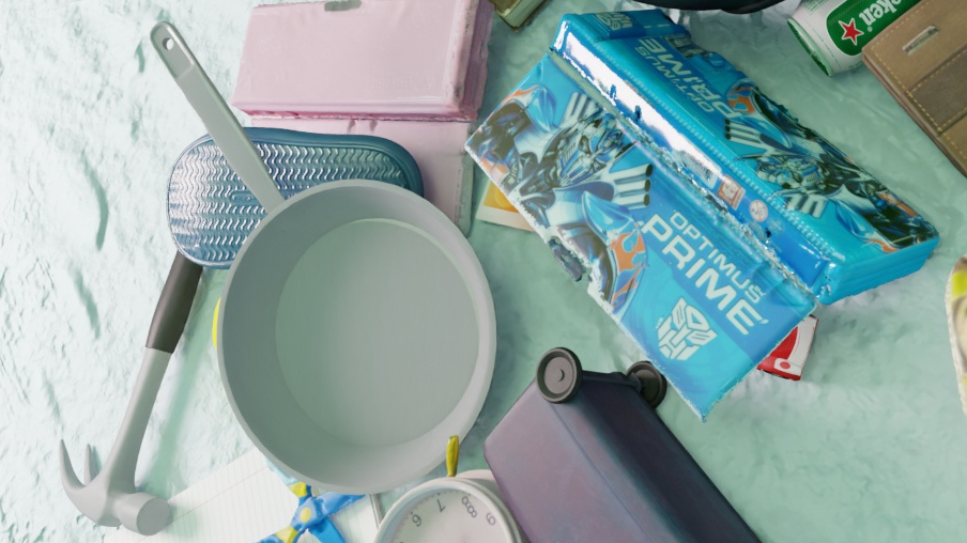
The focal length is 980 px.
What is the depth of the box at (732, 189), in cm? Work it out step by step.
Edges: (568, 16), (825, 303)
Real size ≈ 21.9 cm
Apparent size = √((825 - 568)² + (303 - 16)²) = 385 px
Distance from the camera = focal length × real size / apparent size = 980 × 21.9 / 385 = 55.7 cm
